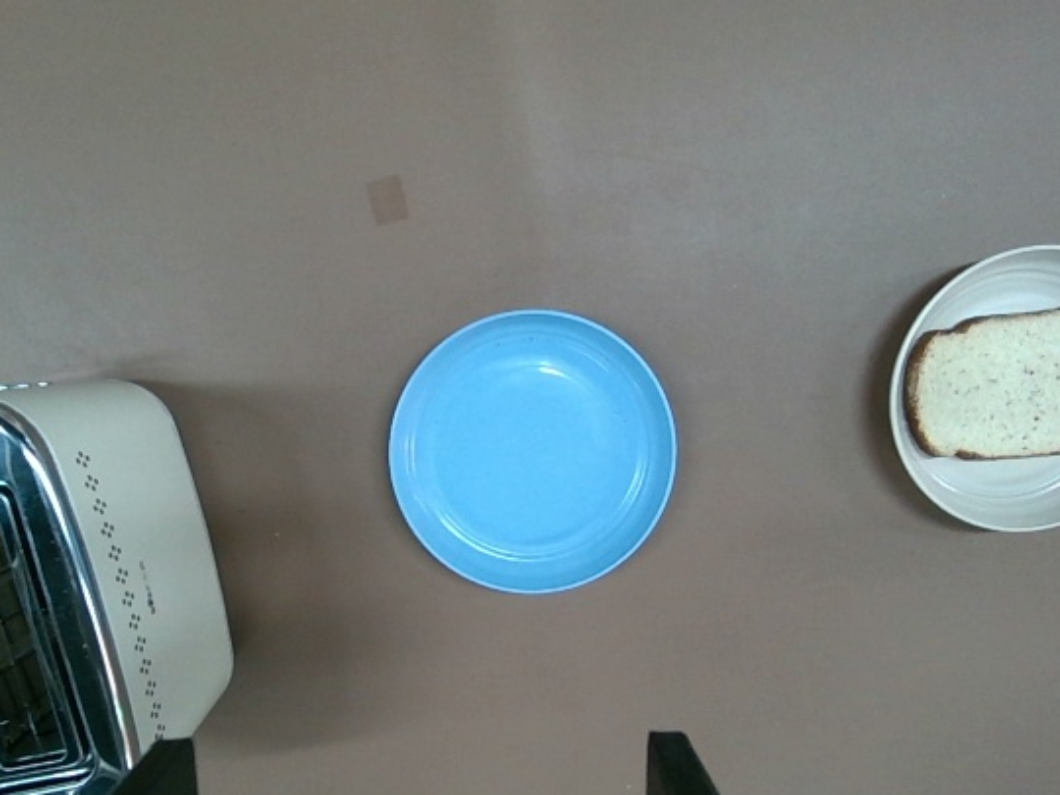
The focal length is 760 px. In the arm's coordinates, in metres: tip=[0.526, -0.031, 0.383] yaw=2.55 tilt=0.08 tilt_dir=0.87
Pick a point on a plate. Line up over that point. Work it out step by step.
Plate: pixel (532, 430)
Spot straight below the gripper: (465, 462)
Error right in the picture ≈ 0.048 m
Error up in the picture ≈ 0.020 m
Picture right, in the arm's axes = (cos(yaw), sin(yaw)) = (cos(2.55), sin(2.55)) = (-0.830, 0.558)
Picture up, in the arm's axes = (-sin(yaw), cos(yaw)) = (-0.558, -0.830)
Move = error right * picture right + error up * picture up = 0.048 * (-0.830, 0.558) + 0.020 * (-0.558, -0.830) = (-0.051, 0.010) m
New position = tip + move = (0.526, -0.031) + (-0.051, 0.010) = (0.475, -0.021) m
Distance to move = sqrt((-0.051)^2 + 0.010^2) = 0.052 m
Lined up before the move (within 0.02 m)? 0.052 >= 0.02, so no
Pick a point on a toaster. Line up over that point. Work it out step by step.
Toaster: pixel (40, 499)
Spot straight below the gripper: (465, 462)
Error right in the picture ≈ -0.204 m
Error up in the picture ≈ 0.013 m (measured parallel to the ground, though from here the point appears below the landing spot)
Picture right, in the arm's axes = (cos(yaw), sin(yaw)) = (cos(2.55), sin(2.55)) = (-0.830, 0.558)
Picture up, in the arm's axes = (-sin(yaw), cos(yaw)) = (-0.558, -0.830)
Move = error right * picture right + error up * picture up = -0.204 * (-0.830, 0.558) + 0.013 * (-0.558, -0.830) = (0.162, -0.125) m
New position = tip + move = (0.526, -0.031) + (0.162, -0.125) = (0.688, -0.156) m
Distance to move = sqrt(0.162^2 + (-0.125)^2) = 0.205 m
Lined up before the move (within 0.02 m)? 0.205 >= 0.02, so no
